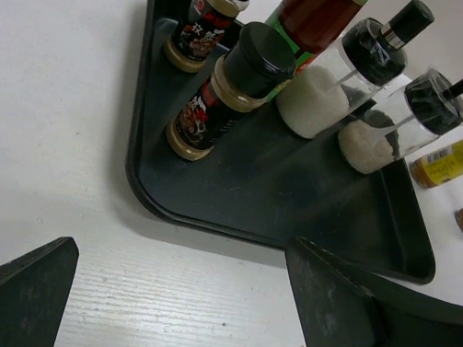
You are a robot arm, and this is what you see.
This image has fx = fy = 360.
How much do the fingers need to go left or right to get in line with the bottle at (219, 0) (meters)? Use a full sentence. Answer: The left/right displacement of the bottle at (219, 0) relative to the tool tip is 0.026 m right.
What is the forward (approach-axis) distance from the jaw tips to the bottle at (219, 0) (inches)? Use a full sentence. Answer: Projected onto the approach axis, the distance from the fingertips to the bottle at (219, 0) comes to 8.1 in.
